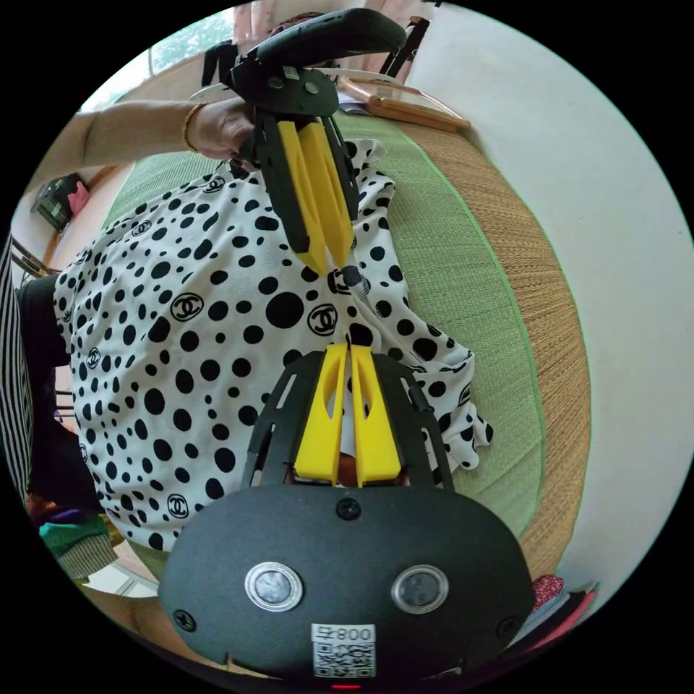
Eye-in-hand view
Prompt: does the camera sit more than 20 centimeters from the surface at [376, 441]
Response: no

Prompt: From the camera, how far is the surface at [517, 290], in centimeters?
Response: 25.8 centimeters

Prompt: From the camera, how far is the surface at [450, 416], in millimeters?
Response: 192 millimeters

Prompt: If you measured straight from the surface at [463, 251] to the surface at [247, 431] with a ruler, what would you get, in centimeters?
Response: 35.8 centimeters

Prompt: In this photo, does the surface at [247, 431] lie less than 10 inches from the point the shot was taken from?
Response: yes

